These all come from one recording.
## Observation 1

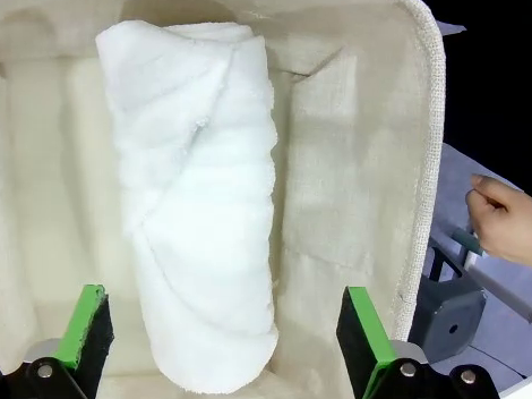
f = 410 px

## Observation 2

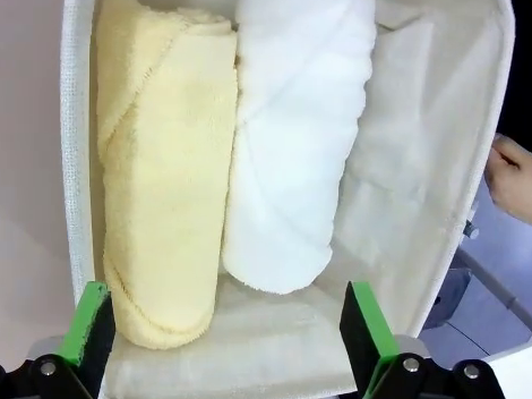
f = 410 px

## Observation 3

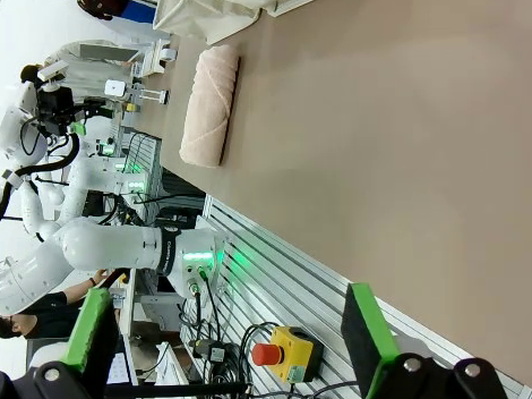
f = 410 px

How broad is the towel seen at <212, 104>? 7.7 centimetres
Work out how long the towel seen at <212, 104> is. 21.3 centimetres
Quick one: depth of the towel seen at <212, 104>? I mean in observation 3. 69.0 centimetres
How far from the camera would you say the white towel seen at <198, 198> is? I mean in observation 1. 18.8 centimetres
